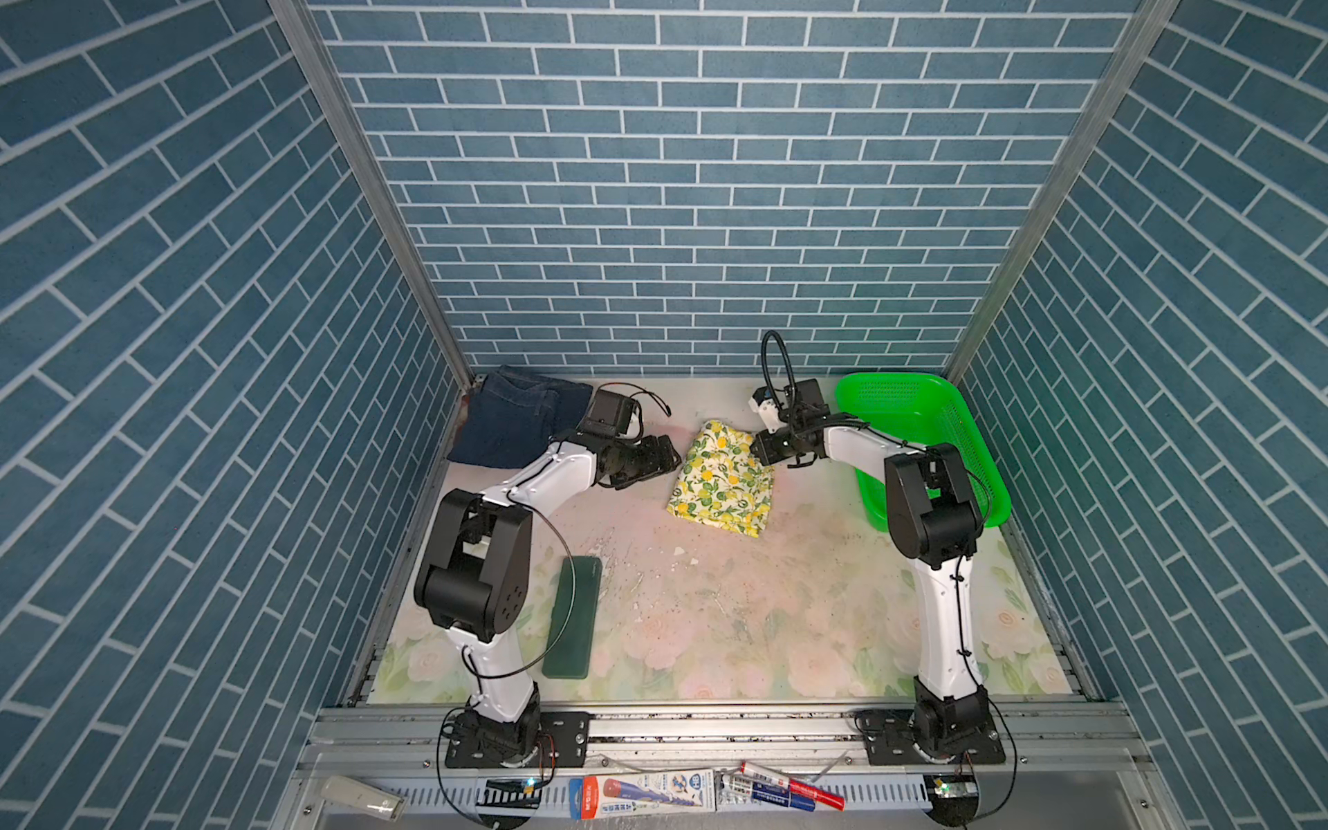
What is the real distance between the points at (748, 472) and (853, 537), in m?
0.24
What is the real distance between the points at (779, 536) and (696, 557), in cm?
16.6
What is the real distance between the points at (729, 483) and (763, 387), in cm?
20.5
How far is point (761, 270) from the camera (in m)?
1.05
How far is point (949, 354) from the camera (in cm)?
124.1
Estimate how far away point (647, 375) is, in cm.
130.2
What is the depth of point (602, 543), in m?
0.96
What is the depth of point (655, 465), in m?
0.85
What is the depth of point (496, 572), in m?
0.49
